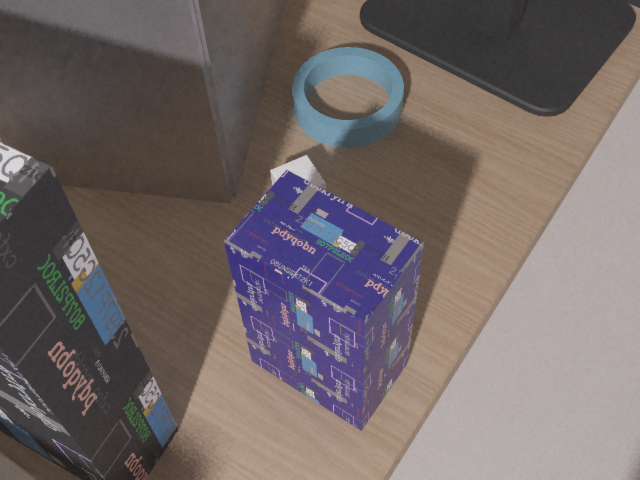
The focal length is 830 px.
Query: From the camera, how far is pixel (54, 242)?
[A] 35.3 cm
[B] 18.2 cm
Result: A
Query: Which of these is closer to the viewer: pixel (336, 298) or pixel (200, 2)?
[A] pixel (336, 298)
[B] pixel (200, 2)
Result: A
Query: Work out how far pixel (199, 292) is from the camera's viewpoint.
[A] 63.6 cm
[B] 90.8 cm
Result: A
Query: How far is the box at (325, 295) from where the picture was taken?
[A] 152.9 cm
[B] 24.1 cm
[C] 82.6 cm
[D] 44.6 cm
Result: D
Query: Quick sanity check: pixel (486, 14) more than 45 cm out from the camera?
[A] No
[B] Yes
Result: B
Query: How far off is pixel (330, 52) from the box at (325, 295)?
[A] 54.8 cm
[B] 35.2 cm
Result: B
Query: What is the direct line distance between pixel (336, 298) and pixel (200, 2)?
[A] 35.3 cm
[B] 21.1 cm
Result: B
